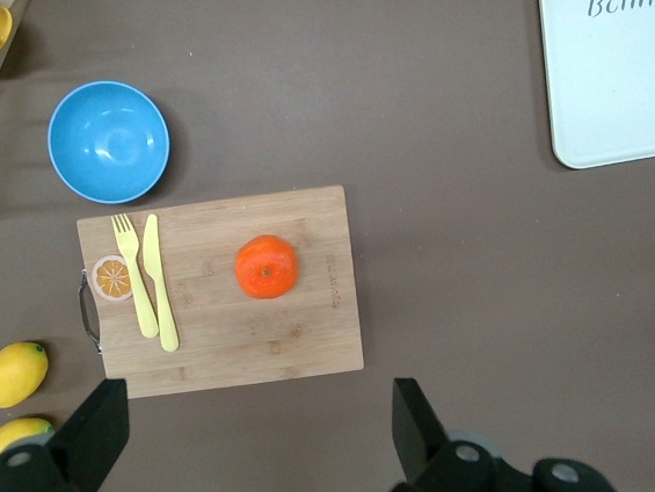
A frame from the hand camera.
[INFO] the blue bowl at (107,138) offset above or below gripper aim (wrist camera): 12.4 cm up
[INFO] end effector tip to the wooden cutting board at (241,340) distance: 41.3 cm
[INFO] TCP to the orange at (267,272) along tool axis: 33.1 cm
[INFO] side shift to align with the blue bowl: 20.7 cm left
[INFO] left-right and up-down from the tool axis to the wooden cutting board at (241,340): 5.1 cm left / 12.6 cm down
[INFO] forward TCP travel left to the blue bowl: 37.9 cm
